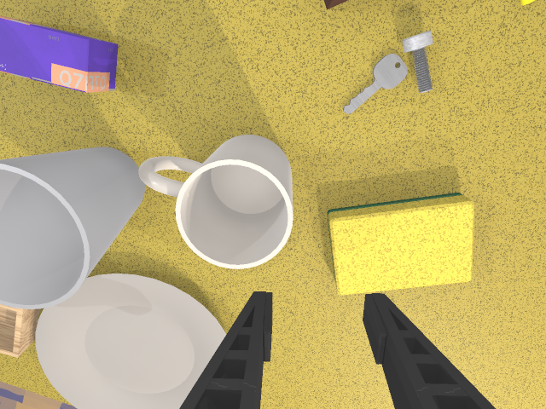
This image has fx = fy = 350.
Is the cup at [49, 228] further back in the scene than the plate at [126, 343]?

No

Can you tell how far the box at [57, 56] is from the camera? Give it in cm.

22.8 centimeters

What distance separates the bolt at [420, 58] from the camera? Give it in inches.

9.7 inches

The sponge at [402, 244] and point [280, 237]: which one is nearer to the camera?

Point [280, 237]

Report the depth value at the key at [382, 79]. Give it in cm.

26.0 centimeters

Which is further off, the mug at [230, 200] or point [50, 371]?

Point [50, 371]

